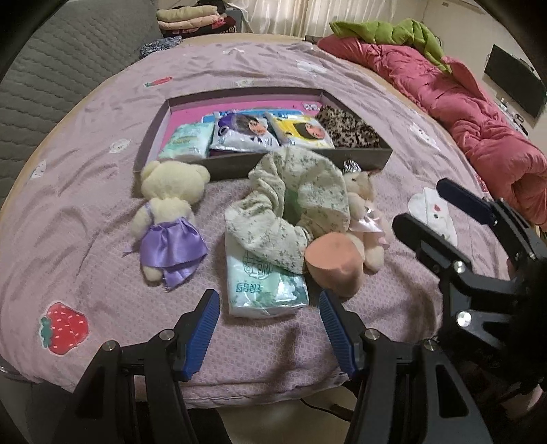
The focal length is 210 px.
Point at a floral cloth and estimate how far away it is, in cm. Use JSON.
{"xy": [297, 201], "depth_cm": 15.9}
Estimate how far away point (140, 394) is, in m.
0.108
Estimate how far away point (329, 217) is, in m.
0.153
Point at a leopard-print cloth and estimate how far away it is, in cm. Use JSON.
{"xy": [348, 131], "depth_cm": 24.4}
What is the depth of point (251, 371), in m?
0.131
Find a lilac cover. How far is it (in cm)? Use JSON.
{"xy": [251, 356], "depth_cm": 13.6}
